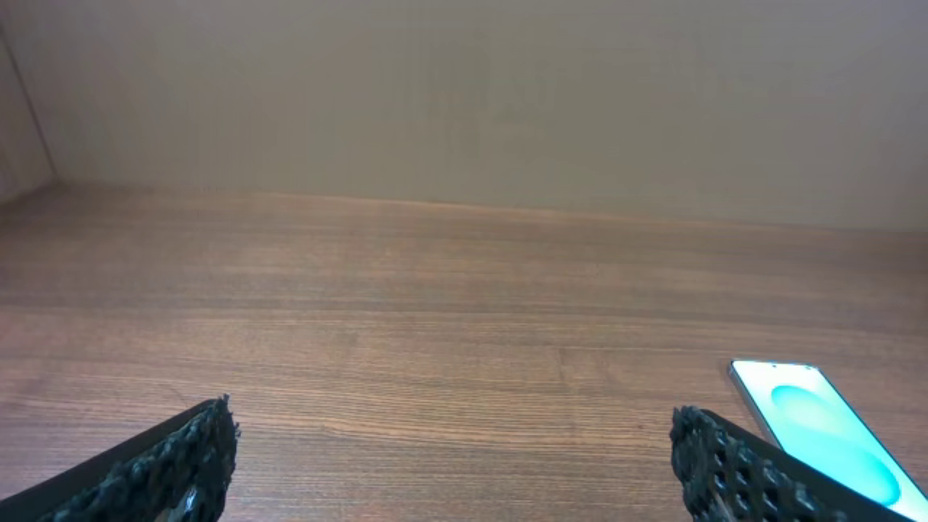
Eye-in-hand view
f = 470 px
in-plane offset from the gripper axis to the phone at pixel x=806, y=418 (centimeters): right by 23.9 / down by 16.8
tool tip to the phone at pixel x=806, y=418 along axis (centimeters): 17.3
